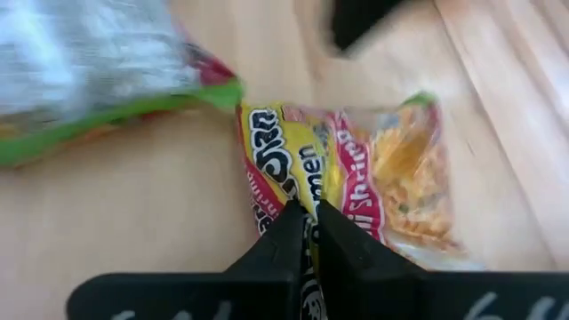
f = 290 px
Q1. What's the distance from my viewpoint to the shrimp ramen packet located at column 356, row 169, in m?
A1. 0.127 m or so.

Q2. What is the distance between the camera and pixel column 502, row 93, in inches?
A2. That's 9.1 in.

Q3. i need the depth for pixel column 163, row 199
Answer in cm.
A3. I'd say 13.2 cm.

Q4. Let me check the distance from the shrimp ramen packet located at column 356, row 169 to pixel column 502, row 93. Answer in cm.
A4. My estimate is 18.8 cm.

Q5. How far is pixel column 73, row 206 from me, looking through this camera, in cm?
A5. It's 12.3 cm away.

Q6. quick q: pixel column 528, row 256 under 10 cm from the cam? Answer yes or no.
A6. No.

